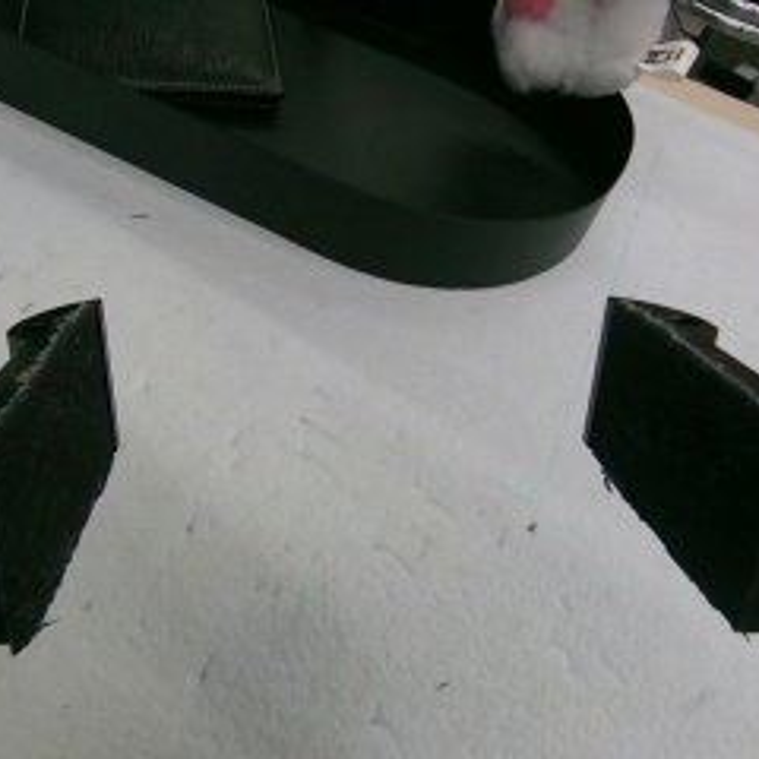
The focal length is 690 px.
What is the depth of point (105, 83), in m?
0.216
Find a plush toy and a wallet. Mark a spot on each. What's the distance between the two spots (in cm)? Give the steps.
Plush toy: pixel (573, 42), depth ~ 24.6 cm
Wallet: pixel (181, 49), depth ~ 25.4 cm
Gap across the image ~ 14.3 cm
Depth gap = 25.4 - 24.6 = 0.8 cm
Total distance = sqrt(gap across the image**2 + depth gap**2) = sqrt(14.3**2 + 0.8**2) = 14.3 cm
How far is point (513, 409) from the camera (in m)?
0.199
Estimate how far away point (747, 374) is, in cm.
8.4
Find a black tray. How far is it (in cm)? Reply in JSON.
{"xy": [438, 178], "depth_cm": 25.7}
